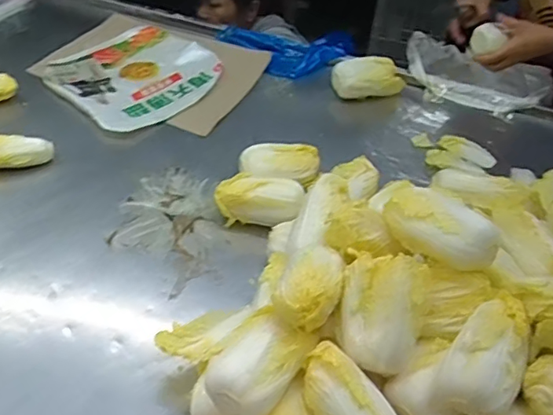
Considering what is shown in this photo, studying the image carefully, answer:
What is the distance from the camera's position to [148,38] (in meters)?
1.206

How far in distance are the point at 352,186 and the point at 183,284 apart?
0.307m

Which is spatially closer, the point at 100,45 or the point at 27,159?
the point at 27,159

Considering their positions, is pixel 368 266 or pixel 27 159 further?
pixel 27 159

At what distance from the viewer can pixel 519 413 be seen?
56.0 centimetres

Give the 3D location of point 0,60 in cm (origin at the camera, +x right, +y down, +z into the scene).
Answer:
(-57.5, -30.5, 112.7)

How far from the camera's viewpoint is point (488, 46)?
43.48 inches

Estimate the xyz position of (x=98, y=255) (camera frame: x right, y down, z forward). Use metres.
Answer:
(-0.260, 0.069, 0.800)

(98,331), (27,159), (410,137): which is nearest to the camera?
(98,331)

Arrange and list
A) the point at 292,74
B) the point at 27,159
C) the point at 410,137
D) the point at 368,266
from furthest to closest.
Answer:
the point at 292,74 > the point at 410,137 > the point at 27,159 > the point at 368,266

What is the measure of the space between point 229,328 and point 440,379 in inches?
9.62

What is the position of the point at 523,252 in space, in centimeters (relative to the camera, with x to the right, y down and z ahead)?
(31.6, 5.8, 70.8)

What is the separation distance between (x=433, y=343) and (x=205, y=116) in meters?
0.628

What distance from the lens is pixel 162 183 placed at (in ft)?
2.976

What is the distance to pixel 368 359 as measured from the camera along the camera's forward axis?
1.911ft

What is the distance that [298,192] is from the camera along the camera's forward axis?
32.67 inches

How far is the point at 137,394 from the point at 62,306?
169mm

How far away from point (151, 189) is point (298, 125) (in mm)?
339

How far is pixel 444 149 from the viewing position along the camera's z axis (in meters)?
1.019

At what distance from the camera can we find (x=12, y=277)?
2.521ft

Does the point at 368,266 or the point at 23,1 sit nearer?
the point at 368,266

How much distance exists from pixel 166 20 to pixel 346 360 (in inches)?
37.09

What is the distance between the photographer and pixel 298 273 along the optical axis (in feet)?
1.975
